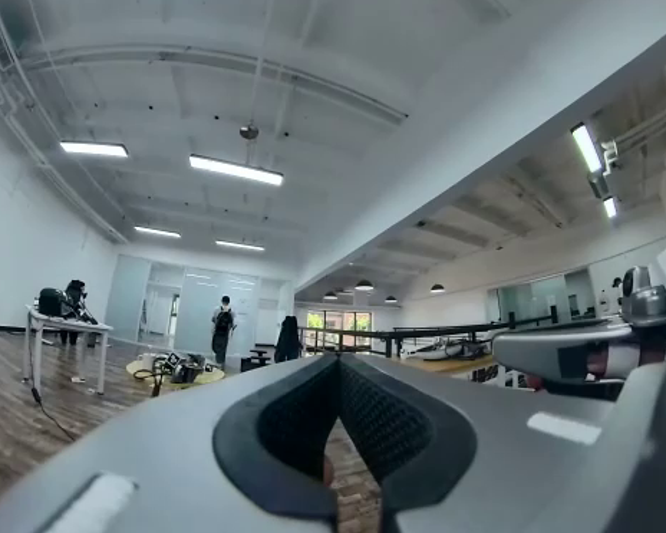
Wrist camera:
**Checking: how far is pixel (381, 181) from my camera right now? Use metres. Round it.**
7.34 metres

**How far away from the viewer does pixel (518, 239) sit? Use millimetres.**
14254 millimetres

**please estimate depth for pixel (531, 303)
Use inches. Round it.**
554 inches

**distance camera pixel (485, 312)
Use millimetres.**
16026 millimetres

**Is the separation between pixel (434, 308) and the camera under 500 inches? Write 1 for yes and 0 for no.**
0

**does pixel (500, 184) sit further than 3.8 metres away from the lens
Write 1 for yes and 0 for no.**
1

